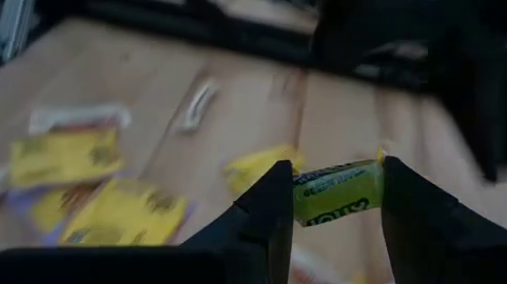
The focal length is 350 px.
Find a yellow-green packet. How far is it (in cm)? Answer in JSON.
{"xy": [336, 190], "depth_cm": 9.7}
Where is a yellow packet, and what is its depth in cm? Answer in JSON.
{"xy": [132, 214], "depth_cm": 26.6}
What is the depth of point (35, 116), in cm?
32.3
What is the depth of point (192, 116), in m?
0.374
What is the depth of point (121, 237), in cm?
24.9
